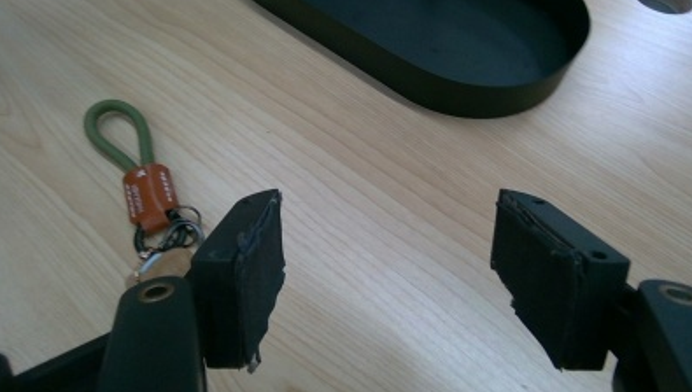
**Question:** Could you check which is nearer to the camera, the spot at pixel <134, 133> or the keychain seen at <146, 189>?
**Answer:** The keychain seen at <146, 189> is closest.

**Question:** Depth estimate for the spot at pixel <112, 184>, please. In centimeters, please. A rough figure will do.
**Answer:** 23cm or so.

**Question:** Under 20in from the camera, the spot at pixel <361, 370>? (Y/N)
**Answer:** Y.

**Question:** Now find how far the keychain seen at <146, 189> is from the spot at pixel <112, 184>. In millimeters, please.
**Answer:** The distance is about 32mm.

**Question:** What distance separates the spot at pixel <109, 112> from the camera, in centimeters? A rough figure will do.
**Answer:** About 25cm.

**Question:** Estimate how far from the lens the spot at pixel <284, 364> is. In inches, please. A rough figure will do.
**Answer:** I'd estimate 7in.

